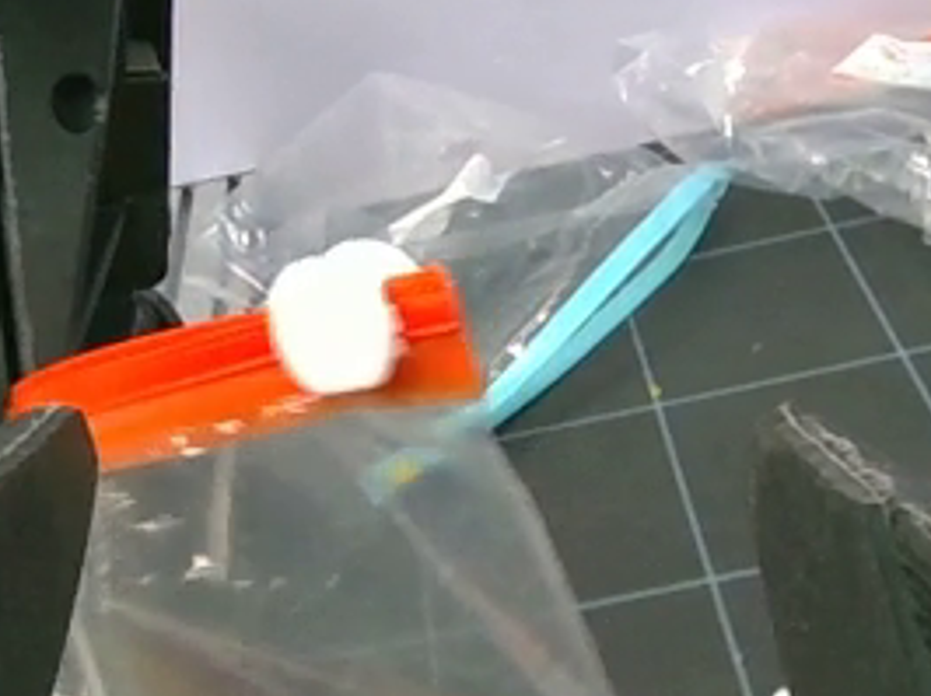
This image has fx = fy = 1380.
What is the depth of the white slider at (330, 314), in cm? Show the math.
Physical size ≈ 1.4 cm
Endpoints: (267, 304), (398, 325)
Apparent size = √((398 − 267)² + (325 − 304)²) = 133 px
Distance = focal length × physical size ÷ apparent size = 1380 × 1.4 ÷ 133 = 14.5 cm
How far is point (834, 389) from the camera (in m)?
0.583
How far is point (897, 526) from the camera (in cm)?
10.8
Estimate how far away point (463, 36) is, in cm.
78.7
